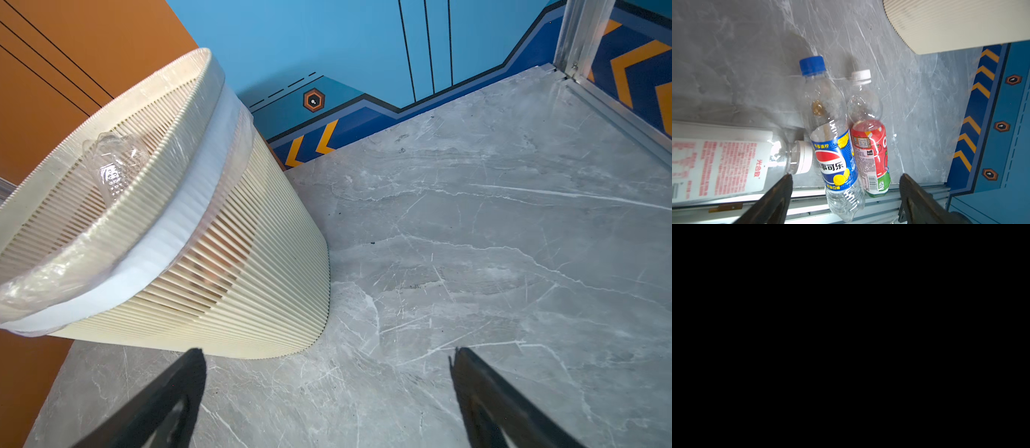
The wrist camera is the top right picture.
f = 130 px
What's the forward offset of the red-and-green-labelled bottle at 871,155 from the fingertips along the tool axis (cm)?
9.1 cm
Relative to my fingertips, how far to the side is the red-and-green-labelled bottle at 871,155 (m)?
0.043 m right
